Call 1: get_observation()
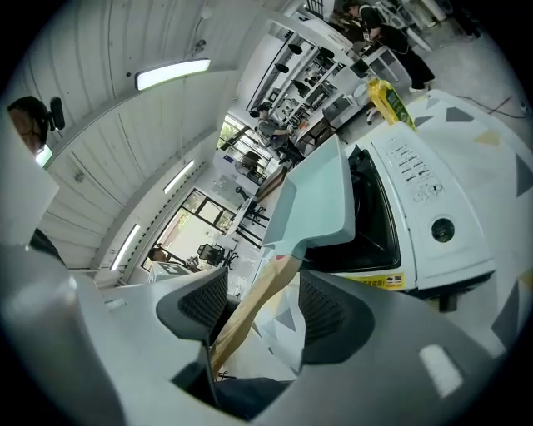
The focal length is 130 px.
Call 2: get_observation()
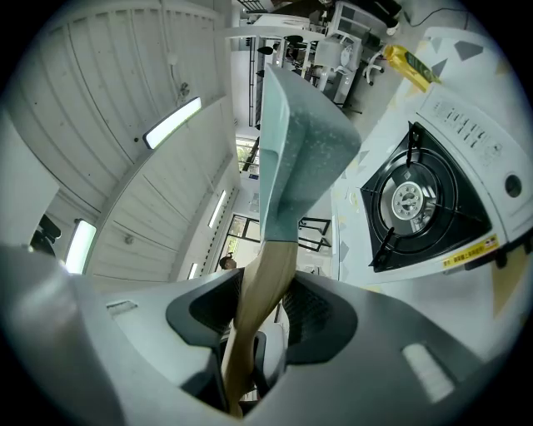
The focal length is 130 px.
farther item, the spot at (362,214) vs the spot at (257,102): The spot at (257,102).
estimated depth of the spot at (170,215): 210.3 centimeters.
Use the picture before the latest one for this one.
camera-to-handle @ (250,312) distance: 10.1 centimeters.
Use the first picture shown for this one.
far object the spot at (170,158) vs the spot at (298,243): The spot at (170,158).
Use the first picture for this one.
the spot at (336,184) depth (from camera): 18.3 centimeters.
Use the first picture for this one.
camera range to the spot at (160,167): 242.2 centimeters.
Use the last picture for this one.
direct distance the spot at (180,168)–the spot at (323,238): 300.7 centimeters.
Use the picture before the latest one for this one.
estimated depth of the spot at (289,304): 24.9 centimeters.
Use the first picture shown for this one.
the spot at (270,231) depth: 23.5 centimeters.
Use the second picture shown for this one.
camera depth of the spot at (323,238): 220.9 centimeters.
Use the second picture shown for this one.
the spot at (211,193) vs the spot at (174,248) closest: The spot at (174,248).
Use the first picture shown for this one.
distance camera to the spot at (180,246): 411.2 centimeters.
